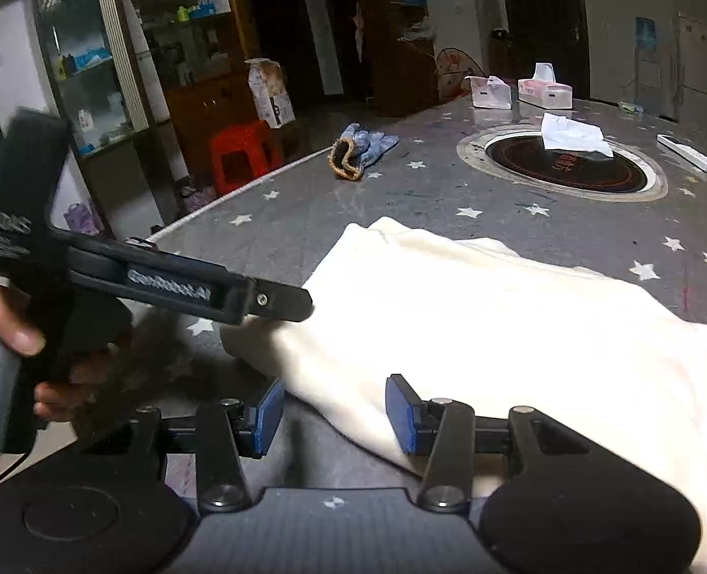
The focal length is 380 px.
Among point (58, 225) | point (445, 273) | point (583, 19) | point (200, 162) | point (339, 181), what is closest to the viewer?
point (445, 273)

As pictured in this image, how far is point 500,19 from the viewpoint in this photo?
3.515 m

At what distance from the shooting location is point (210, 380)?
0.689ft

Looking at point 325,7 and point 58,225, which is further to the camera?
point 325,7

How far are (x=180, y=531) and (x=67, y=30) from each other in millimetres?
1992

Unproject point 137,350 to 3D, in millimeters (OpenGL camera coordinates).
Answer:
(-157, -46, -240)

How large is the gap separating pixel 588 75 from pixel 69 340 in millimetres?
5095

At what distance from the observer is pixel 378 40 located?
10.706 ft

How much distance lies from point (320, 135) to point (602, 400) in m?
3.650

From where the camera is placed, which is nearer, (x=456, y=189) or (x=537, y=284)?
(x=537, y=284)

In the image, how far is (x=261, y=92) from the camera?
2008 mm

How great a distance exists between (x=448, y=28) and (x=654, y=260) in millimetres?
4327

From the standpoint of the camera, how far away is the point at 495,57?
11.529ft

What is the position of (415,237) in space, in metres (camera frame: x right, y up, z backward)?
(0.043, 0.034, -0.257)

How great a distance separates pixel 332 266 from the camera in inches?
9.74

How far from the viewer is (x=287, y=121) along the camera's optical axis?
7.193 feet

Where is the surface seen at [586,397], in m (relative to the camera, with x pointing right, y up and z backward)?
(0.107, -0.049, -0.142)

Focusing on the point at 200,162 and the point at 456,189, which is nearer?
the point at 456,189

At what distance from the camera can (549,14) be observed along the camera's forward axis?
10.399 ft

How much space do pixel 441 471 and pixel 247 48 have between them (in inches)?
103.76

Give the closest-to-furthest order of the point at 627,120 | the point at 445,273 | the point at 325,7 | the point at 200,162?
1. the point at 445,273
2. the point at 627,120
3. the point at 200,162
4. the point at 325,7

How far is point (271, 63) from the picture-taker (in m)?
1.979

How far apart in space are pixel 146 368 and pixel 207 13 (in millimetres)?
2494
